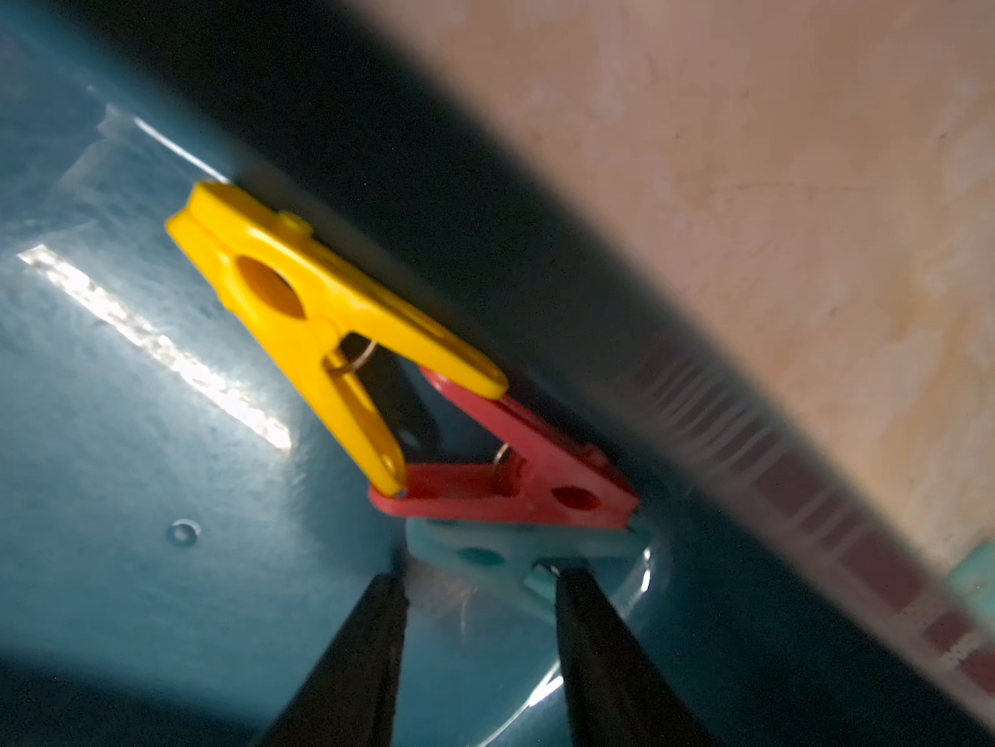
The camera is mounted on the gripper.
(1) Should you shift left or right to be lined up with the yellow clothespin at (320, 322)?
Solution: left
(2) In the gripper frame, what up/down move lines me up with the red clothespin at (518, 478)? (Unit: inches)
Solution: You'd move 1.1 in up.
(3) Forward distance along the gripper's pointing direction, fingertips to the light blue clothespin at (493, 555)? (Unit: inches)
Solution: Around 0.3 in forward.
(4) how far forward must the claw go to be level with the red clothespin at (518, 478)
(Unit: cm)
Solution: Something like 0.8 cm.
